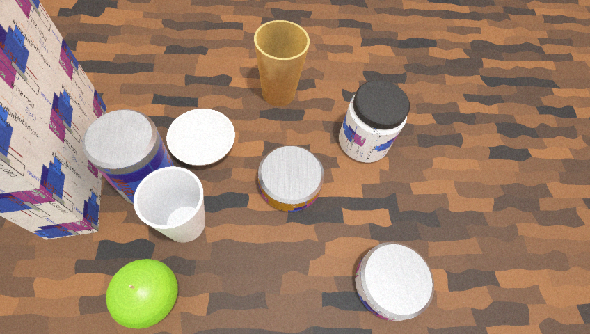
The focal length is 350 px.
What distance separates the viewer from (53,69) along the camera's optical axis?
36.5cm

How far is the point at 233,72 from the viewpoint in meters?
0.561

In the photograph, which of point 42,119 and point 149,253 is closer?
point 42,119

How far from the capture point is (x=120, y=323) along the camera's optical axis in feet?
1.133

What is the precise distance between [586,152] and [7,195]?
0.747 m

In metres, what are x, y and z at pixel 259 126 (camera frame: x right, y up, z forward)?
(-0.053, 0.060, 0.516)

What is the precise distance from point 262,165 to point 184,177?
101mm

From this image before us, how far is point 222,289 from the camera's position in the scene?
406 mm

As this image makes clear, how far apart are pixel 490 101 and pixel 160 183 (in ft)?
1.714

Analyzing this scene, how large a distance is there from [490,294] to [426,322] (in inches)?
3.64

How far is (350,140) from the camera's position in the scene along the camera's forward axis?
47.1 cm

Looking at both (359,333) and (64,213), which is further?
(359,333)

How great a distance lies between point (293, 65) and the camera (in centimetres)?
45.1

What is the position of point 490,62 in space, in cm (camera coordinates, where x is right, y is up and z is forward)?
(34.7, 18.6, 62.0)

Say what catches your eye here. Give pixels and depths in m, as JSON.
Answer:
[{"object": "jar", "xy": [373, 120], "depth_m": 0.418}, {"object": "cup", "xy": [279, 69], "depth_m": 0.454}, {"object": "can", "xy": [394, 282], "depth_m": 0.391}, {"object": "bowl", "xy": [200, 136], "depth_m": 0.495}]

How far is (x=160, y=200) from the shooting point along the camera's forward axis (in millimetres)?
406

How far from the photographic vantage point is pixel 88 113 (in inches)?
17.38

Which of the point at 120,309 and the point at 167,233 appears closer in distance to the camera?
the point at 120,309
